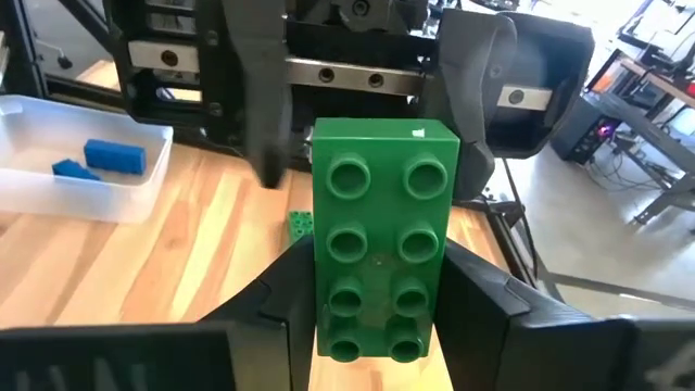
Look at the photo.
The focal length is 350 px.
[request] If you measured the green brick at pixel <384, 159> with a tape, what would you get along its longest side?
a. 3.4 cm
b. 11.3 cm
c. 6.2 cm
[reply] c
[request] What distance separates the blue block at pixel <112, 156> from the green brick at pixel <384, 159>?
a. 46.2 cm
b. 21.8 cm
c. 10.2 cm
d. 4.8 cm
[reply] a
[request] So how far away from us is the green brick at pixel <384, 159> in this picture?
a. 4.4 cm
b. 7.7 cm
[reply] b
[request] The blue block at pixel <112, 156> less wide than 2 cm?
a. No
b. Yes
[reply] a
[request] Not the length, the width: how wide is the green brick at pixel <384, 159>?
a. 6.6 cm
b. 1.4 cm
c. 0.6 cm
d. 3.1 cm
[reply] d
